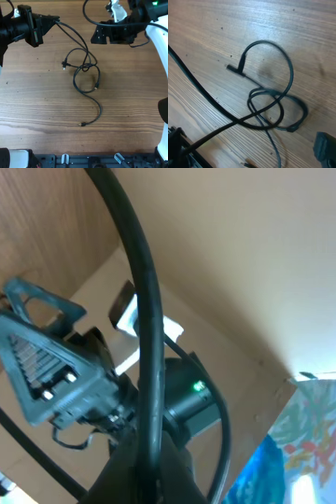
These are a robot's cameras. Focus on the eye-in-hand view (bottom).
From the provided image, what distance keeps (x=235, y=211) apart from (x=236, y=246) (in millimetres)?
92

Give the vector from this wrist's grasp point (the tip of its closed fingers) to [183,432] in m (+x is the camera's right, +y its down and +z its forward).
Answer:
(0.022, 0.062, 0.207)

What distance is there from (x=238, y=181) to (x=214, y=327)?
603 millimetres

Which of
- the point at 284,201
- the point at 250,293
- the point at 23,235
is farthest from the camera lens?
the point at 250,293

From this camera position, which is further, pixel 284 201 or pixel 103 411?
pixel 284 201

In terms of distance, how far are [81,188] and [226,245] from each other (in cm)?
32.5

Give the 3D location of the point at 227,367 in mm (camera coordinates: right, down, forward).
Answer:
(198, 105, 1032)

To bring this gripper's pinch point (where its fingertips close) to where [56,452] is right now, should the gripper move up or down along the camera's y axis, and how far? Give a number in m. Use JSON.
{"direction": "down", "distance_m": 0.315}

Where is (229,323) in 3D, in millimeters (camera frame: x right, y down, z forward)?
(189, -39, 957)

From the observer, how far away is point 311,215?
44.8 centimetres

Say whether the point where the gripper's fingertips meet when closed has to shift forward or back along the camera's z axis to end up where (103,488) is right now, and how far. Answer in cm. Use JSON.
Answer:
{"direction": "back", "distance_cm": 3.7}

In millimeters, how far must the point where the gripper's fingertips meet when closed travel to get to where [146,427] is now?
24

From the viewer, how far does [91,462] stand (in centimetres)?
89.2

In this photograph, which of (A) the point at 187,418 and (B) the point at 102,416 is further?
(A) the point at 187,418

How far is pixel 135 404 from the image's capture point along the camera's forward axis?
0.938 feet

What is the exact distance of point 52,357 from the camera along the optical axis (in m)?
0.21

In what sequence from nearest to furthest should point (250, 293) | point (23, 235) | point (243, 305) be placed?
point (23, 235) < point (250, 293) < point (243, 305)

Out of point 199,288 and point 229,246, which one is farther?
point 199,288

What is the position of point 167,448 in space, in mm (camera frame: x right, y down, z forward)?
(0, 29, 77)

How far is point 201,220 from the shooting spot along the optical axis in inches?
24.72

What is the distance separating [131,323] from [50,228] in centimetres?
46.8

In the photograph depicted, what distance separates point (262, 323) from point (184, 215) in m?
0.35

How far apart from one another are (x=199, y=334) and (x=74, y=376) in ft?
2.76

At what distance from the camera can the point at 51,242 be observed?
66.1 centimetres

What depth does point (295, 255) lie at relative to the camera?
53.8 centimetres

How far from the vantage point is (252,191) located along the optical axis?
48.3 cm

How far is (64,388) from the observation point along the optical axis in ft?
0.69
